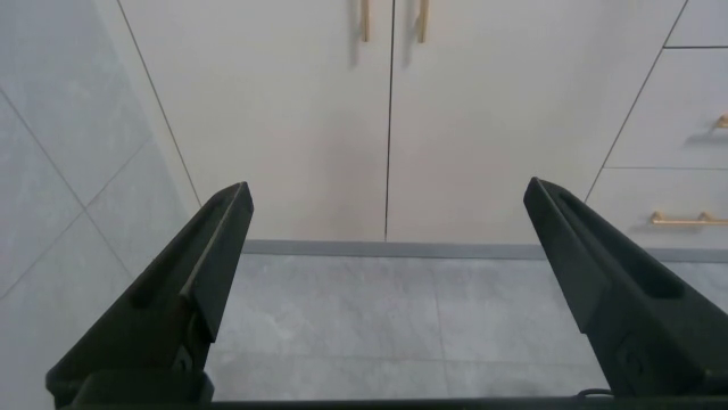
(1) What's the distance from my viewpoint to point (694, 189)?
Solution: approx. 73.4 cm
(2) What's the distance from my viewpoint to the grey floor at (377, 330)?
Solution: approx. 83.1 cm
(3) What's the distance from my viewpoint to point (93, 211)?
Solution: approx. 52.4 cm
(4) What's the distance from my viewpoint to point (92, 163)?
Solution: approx. 52.2 cm
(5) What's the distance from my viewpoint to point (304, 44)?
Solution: approx. 55.8 cm
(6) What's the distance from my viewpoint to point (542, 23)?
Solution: approx. 52.6 cm
